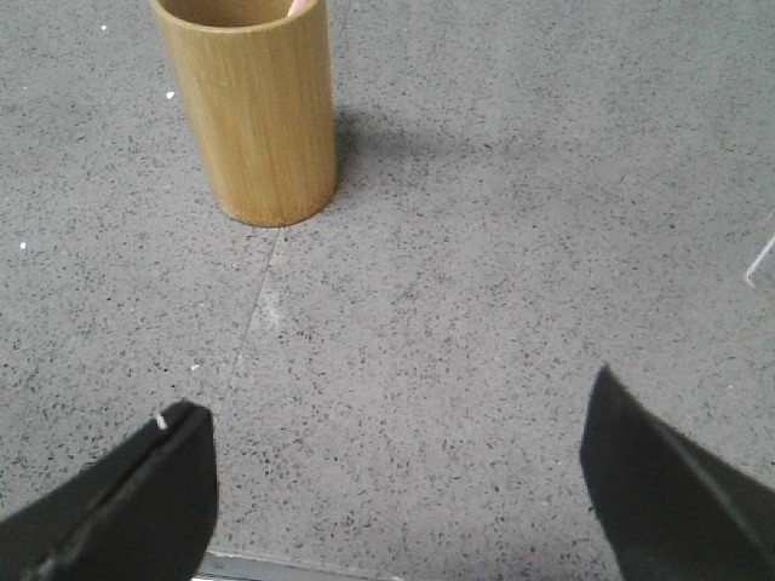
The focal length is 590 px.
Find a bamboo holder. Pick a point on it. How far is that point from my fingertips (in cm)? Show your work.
Where the fingertips would meet: at (399, 440), depth ≈ 11.7 cm
Bamboo holder: at (251, 65), depth ≈ 27.3 cm
Ahead = object depth - fingertip depth = 27.3 - 11.7 = 15.6 cm
Right of the fingertips ≈ -6.3 cm
Down from the fingertips ≈ -12.8 cm
Straight-line distance = √(ahead² + right² + down²) = √(15.6² + (-6.3)² + (-12.8)²) = 21.1 cm
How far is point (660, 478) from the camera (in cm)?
8.6
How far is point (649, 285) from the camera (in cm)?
33.9
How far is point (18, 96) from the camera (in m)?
0.439
